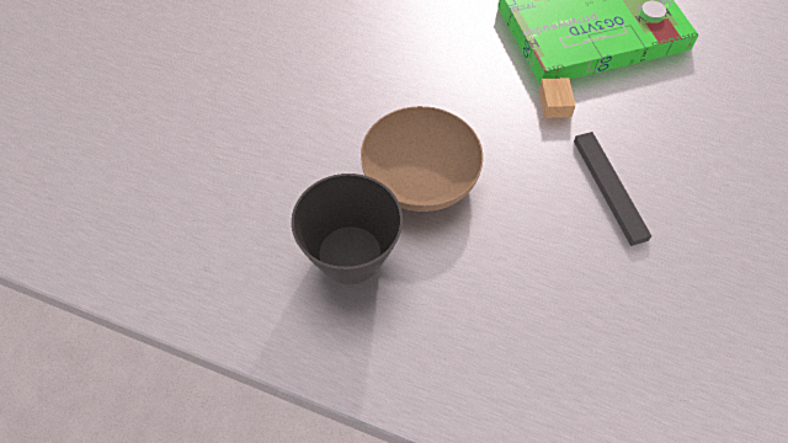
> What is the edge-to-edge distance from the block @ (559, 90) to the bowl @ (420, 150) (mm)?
94 millimetres
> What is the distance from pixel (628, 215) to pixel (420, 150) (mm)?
215 millimetres
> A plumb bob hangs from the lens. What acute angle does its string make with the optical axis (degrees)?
31°
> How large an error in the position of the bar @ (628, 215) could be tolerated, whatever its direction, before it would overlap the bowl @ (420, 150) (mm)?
109 millimetres
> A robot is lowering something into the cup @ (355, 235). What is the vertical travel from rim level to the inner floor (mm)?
62 millimetres
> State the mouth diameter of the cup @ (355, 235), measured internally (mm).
92 millimetres
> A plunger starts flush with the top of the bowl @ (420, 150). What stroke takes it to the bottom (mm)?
30 millimetres
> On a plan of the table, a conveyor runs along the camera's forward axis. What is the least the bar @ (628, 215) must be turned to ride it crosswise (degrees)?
73°
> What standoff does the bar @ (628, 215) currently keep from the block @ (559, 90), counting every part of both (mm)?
30 millimetres
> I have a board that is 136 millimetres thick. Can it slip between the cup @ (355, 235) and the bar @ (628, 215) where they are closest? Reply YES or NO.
YES
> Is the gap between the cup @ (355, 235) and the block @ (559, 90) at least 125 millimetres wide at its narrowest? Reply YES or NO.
YES
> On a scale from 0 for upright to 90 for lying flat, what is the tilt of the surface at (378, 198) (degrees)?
14°
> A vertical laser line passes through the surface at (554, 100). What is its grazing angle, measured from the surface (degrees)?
88°
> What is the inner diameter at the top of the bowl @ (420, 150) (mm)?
116 millimetres
